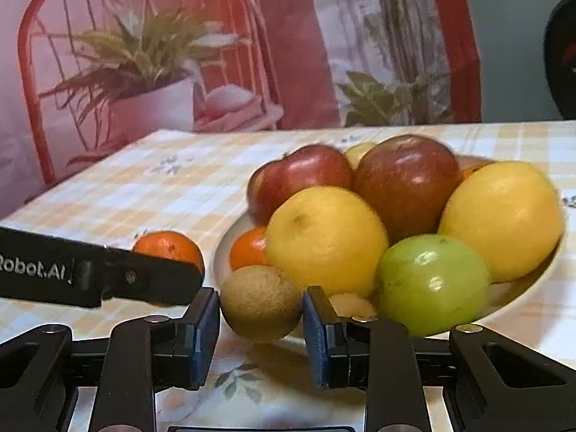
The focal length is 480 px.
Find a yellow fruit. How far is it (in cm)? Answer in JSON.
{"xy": [327, 239], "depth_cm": 19.7}
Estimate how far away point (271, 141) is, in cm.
53.7
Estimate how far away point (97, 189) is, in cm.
52.8
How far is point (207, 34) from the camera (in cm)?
75.6
